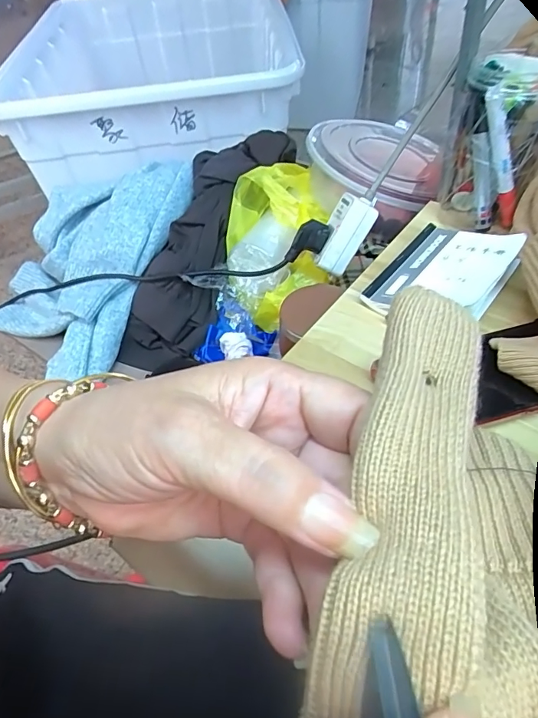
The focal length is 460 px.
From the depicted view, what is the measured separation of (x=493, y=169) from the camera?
0.429 metres

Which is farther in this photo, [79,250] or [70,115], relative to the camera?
[70,115]

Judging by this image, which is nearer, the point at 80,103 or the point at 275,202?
the point at 275,202

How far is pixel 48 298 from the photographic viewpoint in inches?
26.80

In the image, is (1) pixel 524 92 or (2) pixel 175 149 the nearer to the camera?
(1) pixel 524 92

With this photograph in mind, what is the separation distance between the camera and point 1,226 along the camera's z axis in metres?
1.833

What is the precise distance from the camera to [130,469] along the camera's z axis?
13.8 centimetres

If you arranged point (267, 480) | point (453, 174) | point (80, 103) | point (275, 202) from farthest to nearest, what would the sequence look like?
point (80, 103)
point (275, 202)
point (453, 174)
point (267, 480)

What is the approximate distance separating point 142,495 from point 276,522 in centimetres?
4.7

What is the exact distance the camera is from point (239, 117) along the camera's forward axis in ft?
3.350

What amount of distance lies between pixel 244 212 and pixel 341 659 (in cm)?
57.3

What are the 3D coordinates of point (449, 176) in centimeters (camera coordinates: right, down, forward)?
(19.4, -19.5, 49.4)

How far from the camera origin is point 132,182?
2.184ft

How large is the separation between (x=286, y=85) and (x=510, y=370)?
2.879 ft

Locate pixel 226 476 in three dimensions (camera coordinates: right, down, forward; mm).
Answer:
(-11, 32, 123)

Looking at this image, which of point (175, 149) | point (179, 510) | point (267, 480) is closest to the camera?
point (267, 480)

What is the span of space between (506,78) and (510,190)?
104 mm

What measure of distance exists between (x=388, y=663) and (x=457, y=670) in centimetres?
1.4

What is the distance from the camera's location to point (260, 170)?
2.021 feet

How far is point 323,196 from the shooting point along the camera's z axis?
674 mm

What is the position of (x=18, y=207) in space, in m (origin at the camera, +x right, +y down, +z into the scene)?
(-1.002, -0.604, 1.836)

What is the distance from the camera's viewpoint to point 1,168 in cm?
200.2
